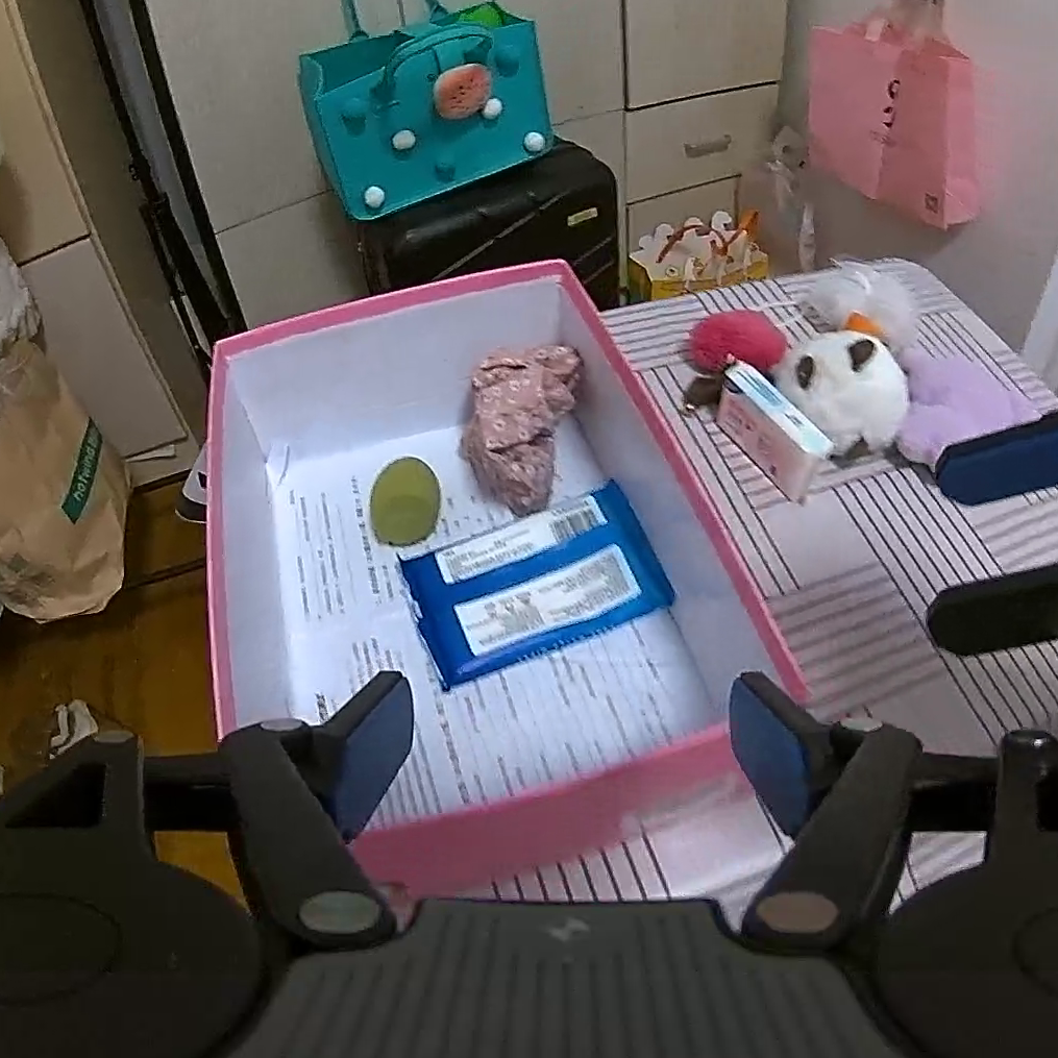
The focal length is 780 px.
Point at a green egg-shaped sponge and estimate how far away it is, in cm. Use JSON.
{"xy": [408, 490], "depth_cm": 41.7}
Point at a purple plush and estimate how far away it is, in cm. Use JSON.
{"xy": [958, 400], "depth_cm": 44.9}
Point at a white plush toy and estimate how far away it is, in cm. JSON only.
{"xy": [842, 382], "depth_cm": 42.7}
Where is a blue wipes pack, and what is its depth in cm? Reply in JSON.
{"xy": [552, 580], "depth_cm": 39.8}
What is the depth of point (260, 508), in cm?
41.3
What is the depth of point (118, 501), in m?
1.05
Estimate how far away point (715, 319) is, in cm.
50.6
